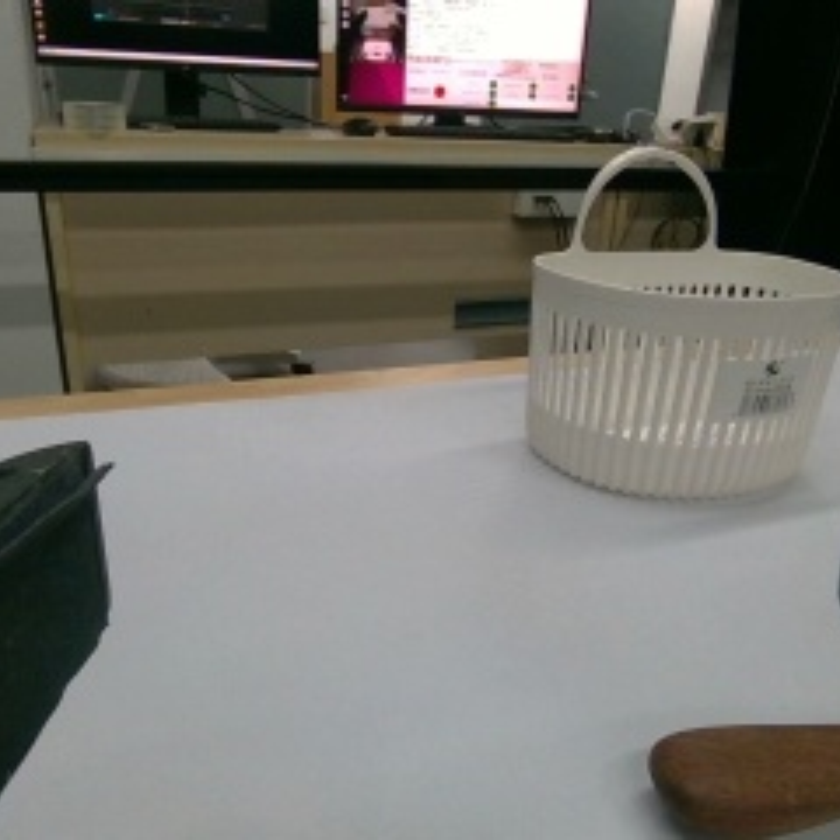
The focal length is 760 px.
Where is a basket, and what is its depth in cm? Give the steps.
Pixel: (687, 365)
Opposite edges: (534, 285), (826, 382)
Size in pixels = √((826 − 534)² + (382 − 285)²) = 308 px
Actual size ≈ 14.5 cm
Depth = focal length × actual size / size in pixels = 760 × 14.5 / 308 = 35.8 cm
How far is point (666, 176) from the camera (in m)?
1.392
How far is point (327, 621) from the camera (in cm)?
27.2
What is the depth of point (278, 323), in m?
1.541
